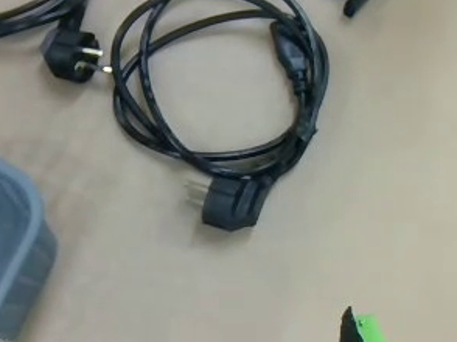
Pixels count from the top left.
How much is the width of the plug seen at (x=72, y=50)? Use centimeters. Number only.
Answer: 3.9
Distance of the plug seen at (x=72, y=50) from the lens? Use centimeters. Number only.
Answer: 37.5
